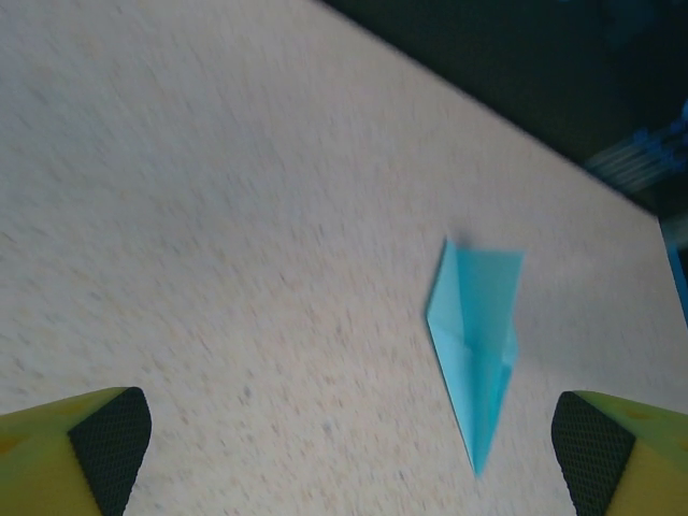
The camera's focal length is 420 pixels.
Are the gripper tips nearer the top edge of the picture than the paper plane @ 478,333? No
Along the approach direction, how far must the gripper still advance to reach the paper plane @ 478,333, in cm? 24.5 centimeters
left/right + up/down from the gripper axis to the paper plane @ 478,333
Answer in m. Right: 0.118 meters, then down: 0.164 meters
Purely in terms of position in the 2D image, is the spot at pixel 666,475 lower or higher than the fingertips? Lower
